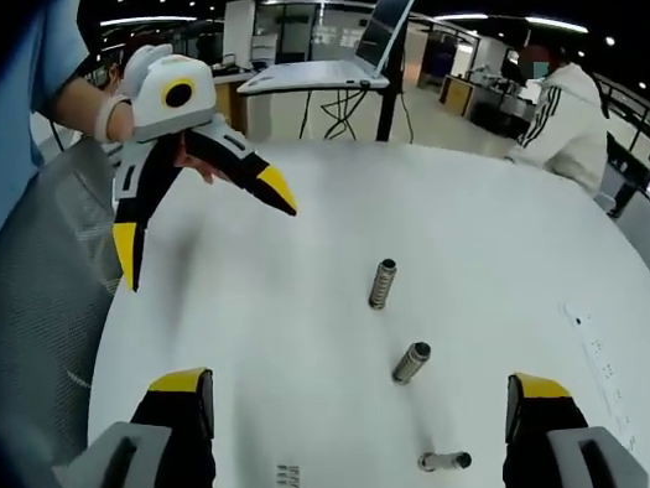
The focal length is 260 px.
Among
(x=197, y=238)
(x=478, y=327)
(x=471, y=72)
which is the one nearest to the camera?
(x=478, y=327)

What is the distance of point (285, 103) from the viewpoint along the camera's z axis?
127.45 inches

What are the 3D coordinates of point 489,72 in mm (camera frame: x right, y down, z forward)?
(3156, -3603, 3701)

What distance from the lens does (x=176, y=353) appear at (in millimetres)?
196

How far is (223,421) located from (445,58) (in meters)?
6.380

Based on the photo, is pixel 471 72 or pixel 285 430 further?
pixel 471 72

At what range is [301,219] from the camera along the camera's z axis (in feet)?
1.092

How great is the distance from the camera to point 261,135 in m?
2.497

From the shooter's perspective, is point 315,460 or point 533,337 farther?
point 533,337

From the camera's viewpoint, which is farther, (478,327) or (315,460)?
(478,327)

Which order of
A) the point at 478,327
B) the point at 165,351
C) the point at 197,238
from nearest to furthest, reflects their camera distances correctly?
the point at 165,351 < the point at 478,327 < the point at 197,238

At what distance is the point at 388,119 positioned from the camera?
0.633 meters

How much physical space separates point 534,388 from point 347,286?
203mm

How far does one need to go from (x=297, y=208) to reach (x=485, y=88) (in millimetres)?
5045

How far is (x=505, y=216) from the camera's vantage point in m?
0.375

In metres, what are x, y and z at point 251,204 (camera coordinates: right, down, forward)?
(-0.102, -0.055, 0.356)

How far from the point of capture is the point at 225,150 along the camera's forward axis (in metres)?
0.219

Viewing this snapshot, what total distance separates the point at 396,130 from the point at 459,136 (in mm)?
1079

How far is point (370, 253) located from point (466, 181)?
303mm

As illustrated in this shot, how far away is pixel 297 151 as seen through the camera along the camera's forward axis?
48.7 centimetres

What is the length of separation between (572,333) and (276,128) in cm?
291.6

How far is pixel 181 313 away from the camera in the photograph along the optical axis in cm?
22.7

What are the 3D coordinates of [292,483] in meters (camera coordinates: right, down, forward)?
(-0.029, 0.165, 0.126)
